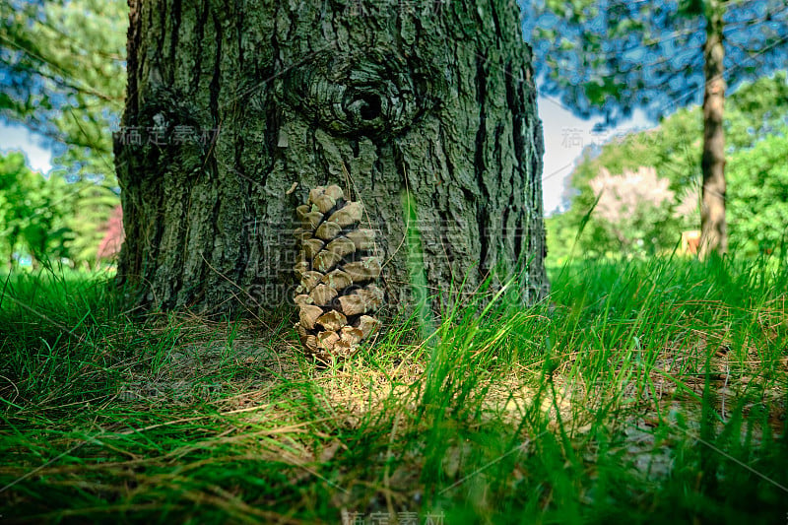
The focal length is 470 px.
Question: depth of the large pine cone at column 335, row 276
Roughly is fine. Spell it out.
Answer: thirty-nine centimetres

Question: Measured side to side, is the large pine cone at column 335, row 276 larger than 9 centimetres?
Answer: nope

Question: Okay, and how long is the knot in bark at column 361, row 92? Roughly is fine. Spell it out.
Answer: fifteen centimetres

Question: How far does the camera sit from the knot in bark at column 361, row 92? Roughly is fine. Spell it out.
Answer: forty-four centimetres

